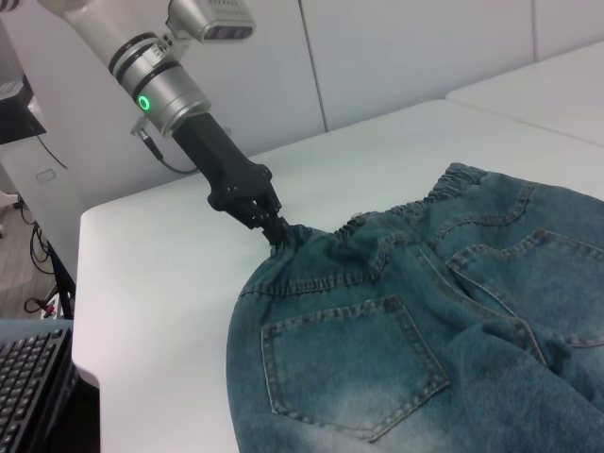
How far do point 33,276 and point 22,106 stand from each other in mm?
1074

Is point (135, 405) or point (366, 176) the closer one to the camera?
point (135, 405)

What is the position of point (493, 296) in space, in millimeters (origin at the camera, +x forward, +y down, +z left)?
(432, 52, -139)

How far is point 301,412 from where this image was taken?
0.382 metres

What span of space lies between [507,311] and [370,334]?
0.101 meters

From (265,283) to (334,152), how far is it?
1.133 feet

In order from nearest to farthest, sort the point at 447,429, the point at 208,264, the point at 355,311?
1. the point at 447,429
2. the point at 355,311
3. the point at 208,264

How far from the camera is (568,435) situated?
31.0cm

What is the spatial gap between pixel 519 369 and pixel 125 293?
0.397 metres

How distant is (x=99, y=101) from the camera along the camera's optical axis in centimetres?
81.0

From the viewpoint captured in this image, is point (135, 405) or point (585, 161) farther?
point (585, 161)

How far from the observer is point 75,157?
2.753 ft

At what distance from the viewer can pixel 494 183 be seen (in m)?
0.566

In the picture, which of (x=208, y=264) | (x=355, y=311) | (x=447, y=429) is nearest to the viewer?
(x=447, y=429)

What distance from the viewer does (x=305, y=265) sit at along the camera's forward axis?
1.760 ft

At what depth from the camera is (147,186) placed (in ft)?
2.896

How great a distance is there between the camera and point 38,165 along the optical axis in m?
1.604

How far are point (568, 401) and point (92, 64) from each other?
0.712 metres

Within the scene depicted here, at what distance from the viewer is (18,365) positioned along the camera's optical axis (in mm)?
791

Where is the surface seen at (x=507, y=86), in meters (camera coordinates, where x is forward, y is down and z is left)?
(0.890, -0.219, -0.308)

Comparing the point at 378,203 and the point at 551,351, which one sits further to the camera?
the point at 378,203

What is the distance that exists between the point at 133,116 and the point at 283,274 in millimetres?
429

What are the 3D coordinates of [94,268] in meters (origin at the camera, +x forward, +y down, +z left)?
(0.663, 0.047, 0.245)
